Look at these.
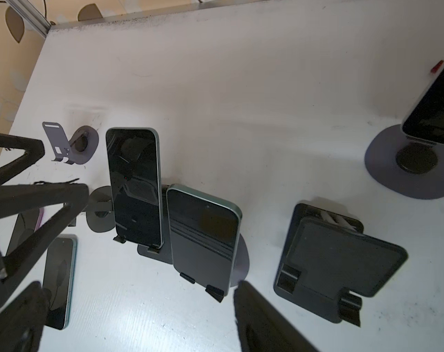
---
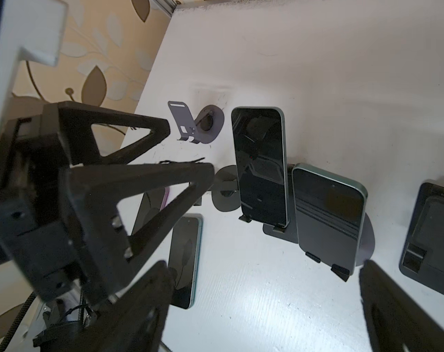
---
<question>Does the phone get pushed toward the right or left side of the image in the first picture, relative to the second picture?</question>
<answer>left</answer>
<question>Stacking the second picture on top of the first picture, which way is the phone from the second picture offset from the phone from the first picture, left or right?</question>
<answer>right</answer>
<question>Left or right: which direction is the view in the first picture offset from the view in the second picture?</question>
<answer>right</answer>
